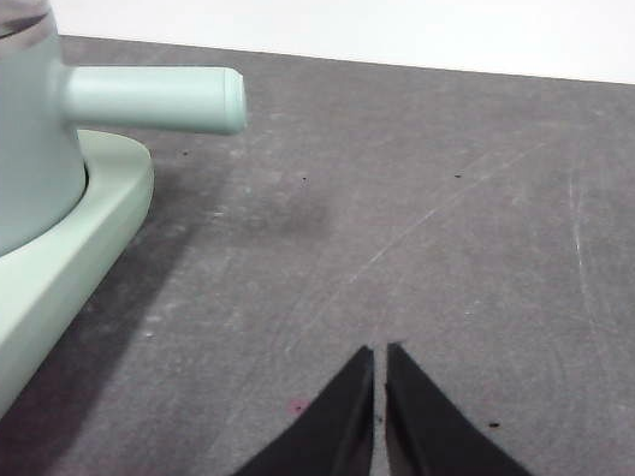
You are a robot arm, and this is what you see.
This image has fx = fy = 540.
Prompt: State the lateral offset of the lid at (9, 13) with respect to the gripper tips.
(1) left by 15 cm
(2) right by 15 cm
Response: 1

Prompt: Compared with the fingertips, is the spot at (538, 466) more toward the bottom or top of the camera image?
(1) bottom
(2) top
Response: 1

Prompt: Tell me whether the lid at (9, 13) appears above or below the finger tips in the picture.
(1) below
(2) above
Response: 2

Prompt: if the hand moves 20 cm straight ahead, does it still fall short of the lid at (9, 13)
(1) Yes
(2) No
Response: 2

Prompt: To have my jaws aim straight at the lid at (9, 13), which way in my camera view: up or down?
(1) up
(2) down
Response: 1

